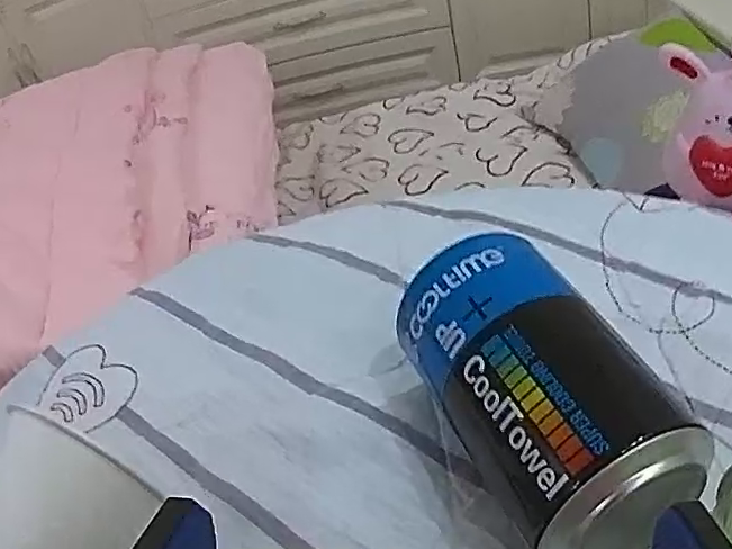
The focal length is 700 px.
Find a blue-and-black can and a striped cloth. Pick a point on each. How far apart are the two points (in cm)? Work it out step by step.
Blue-and-black can: at (577, 435), depth: about 18.4 cm
Striped cloth: at (277, 405), depth: about 28.5 cm
Offset across the image: about 10.4 cm
Depth offset = 28.5 - 18.4 = 10.1 cm
Distance = sqrt(offset across the image^2 + depth offset^2) = sqrt(10.4^2 + 10.1^2) = 14.5 cm
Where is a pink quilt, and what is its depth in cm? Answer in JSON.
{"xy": [83, 181], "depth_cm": 87.9}
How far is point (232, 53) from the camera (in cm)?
131.0
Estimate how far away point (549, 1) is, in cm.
174.9
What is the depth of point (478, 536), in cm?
22.9
